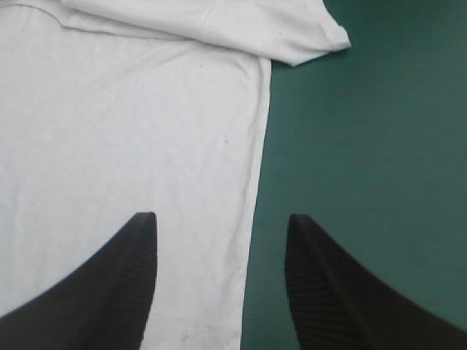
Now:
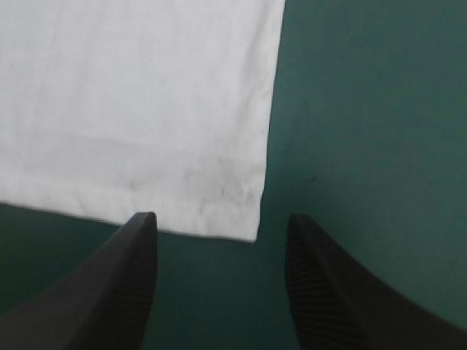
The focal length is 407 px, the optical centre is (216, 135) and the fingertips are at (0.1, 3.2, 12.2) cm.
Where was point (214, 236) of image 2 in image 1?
out of view
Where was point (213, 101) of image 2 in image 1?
[205, 280]
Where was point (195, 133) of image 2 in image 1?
[191, 304]
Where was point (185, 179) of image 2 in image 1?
[182, 342]
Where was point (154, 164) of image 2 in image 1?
[160, 329]
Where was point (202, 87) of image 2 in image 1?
[198, 268]
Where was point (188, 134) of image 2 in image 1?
[186, 305]
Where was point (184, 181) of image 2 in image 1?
[181, 343]
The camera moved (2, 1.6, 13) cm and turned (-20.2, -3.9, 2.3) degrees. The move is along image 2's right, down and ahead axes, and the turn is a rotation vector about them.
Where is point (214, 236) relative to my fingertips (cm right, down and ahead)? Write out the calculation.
In image 1: out of view, so can't triangulate
Depth by eye ~ 24.9 cm
Right of the camera = (x - centre x) * depth / focal length = (214 - 216) * 24.9 / 407 = -0.1 cm
Down from the camera = (y - centre y) * depth / focal length = (236 - 135) * 24.9 / 407 = 6.2 cm
Offset = (right, down, depth) - fingertips = (-0.1, 6.2, 24.9) - (0.1, 3.2, 12.2) = (-0.2, 3.0, 12.7) cm
Is that point where the fingertips would close? no
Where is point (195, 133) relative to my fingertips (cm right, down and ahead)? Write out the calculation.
In image 1: (191, 304)
Lens distortion: small
Corrected for the turn = (191, 304) rotated by (20.2, 3.9, -2.3) degrees = (223, 152)
Shift in x = 223 - 195 = 28 px
Pixels from centre = 223 - 216 = 7 px
Depth = (focal length * move right - pixels from centre * move ahead) / shift = (407 * 2 - 7 * 13) / 28 = (814 - 91) / 28 = 723 / 28 = 25.8 cm
Right of the camera = (x - centre x) * depth / focal length = (195 - 216) * 25.8 / 407 = -1.3 cm
Down from the camera = (y - centre y) * depth / focal length = (133 - 135) * 25.8 / 407 = -0.1 cm
Offset = (right, down, depth) - fingertips = (-1.3, -0.1, 25.8) - (0.1, 3.2, 12.2) = (-1.4, -3.3, 13.6) cm
Is that point where the fingertips would close? no
